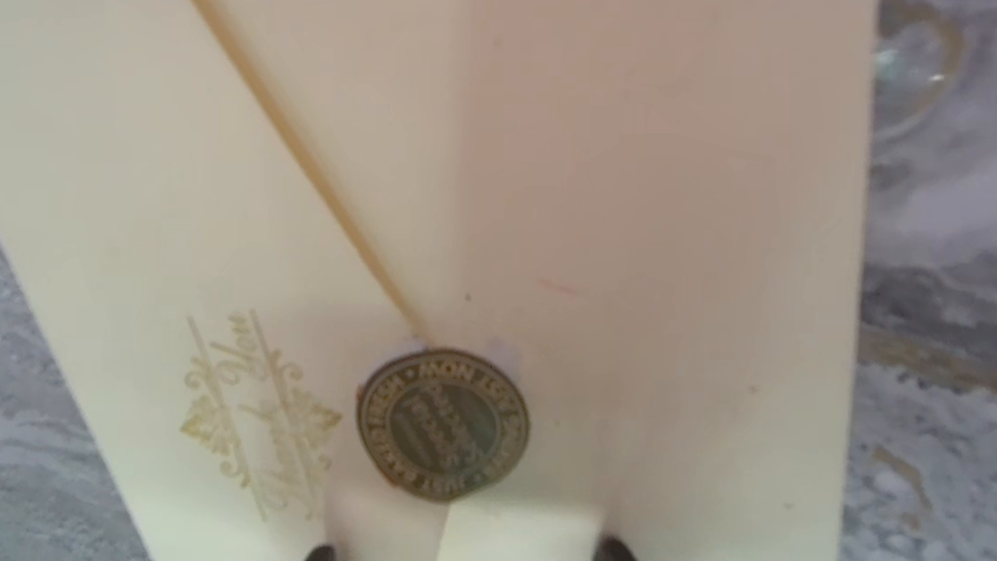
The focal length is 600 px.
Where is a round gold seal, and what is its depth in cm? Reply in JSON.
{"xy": [443, 416], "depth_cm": 8.7}
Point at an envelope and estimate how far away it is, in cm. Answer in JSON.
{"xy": [383, 11], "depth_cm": 6.9}
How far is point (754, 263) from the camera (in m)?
0.075
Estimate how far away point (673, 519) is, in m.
0.091
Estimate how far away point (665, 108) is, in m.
0.070
